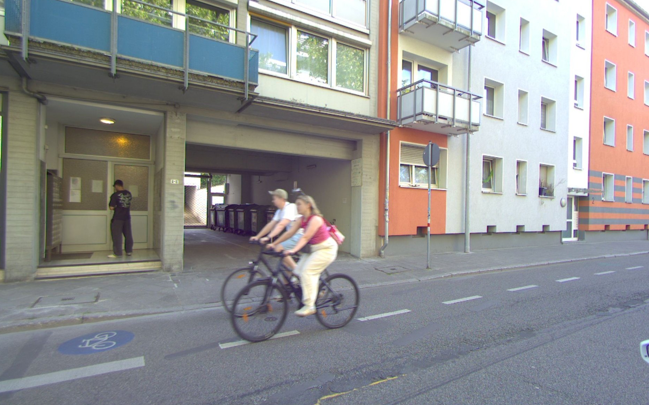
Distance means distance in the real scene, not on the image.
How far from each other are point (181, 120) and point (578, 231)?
18511mm

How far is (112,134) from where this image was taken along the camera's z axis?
29.8 feet

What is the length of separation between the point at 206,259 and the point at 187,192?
27501 mm

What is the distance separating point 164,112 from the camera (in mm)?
7441

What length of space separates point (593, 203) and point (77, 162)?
21.4 meters

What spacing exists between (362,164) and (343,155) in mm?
711

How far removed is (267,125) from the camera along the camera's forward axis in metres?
8.79

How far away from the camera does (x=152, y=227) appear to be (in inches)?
375

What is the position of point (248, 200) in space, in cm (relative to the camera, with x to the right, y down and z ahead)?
(-429, -14, 1931)

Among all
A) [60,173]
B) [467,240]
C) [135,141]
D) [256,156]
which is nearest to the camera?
[60,173]

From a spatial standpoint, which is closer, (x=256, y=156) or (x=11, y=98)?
(x=11, y=98)

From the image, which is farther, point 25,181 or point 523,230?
point 523,230

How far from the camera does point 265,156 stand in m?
14.0

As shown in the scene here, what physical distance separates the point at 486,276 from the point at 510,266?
2.04m

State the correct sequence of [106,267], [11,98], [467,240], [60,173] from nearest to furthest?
[11,98] < [106,267] < [60,173] < [467,240]

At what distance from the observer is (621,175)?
19411mm

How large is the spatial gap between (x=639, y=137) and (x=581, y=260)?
15794 mm

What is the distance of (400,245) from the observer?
10.9 m

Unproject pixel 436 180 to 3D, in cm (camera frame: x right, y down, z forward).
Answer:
(386, -71, 1187)

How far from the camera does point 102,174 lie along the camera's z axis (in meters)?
8.94

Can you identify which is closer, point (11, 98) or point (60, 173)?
point (11, 98)

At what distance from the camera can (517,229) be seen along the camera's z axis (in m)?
14.2

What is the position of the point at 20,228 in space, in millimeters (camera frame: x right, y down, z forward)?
(-5485, 452, 6181)
